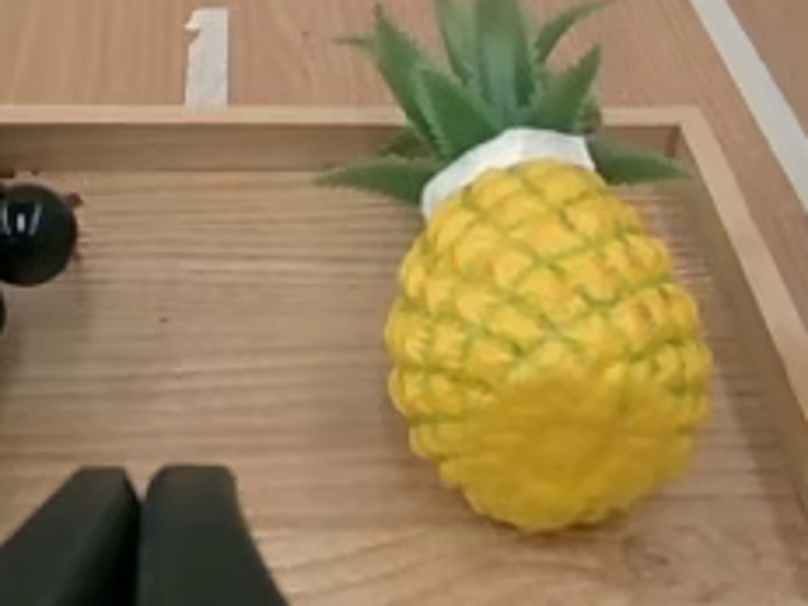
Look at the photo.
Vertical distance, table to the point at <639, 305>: 2.5 inches
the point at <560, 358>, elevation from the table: 2.4 inches
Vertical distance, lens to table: 8.6 inches
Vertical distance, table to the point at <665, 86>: 0.0 inches
